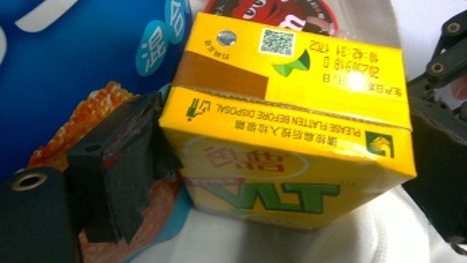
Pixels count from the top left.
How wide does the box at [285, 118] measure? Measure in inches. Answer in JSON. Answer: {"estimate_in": 2}
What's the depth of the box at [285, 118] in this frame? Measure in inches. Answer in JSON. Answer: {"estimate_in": 3}
